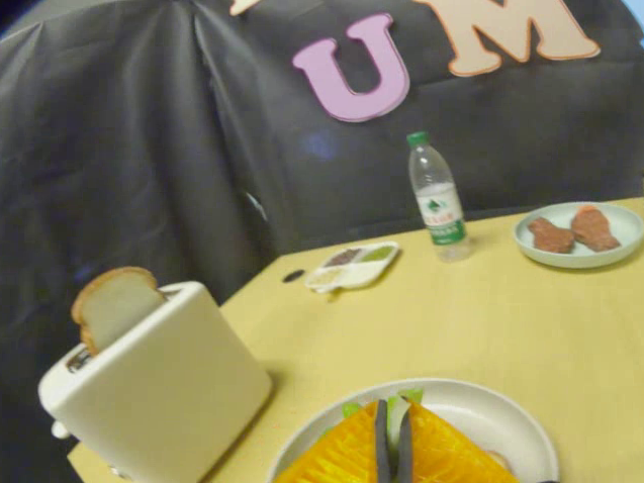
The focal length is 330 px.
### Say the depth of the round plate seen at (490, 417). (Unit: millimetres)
184 mm

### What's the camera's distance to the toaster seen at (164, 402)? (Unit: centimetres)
23.7 cm

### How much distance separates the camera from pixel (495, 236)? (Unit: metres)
0.533 m

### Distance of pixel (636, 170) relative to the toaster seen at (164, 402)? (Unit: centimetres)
95.8 cm

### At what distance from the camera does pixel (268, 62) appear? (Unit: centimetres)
89.3 cm

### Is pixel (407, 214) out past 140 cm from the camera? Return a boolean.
false

